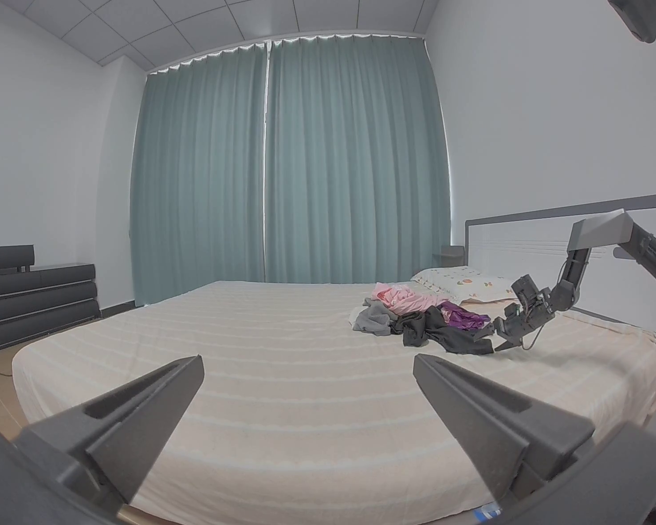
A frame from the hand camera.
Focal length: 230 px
Please report the distance between the lens and the spot at (216,337). The depth is 2.3 ft.
What is the depth value of the spot at (260,230)? Maybe 6.5 ft.
depth from camera for the spot at (166,268) It's roughly 6.7 ft from the lens.
Is it the spot at (515,170) or the spot at (432,73) that's closer to the camera? It looks like the spot at (515,170) is nearer.
distance camera the spot at (330,97) Roughly 6.0 ft.
Depth of the spot at (481,348) from the viewer? The spot at (481,348) sits about 1.9 ft away.
distance from the spot at (216,337) to the spot at (260,230)? The distance is about 4.6 ft.
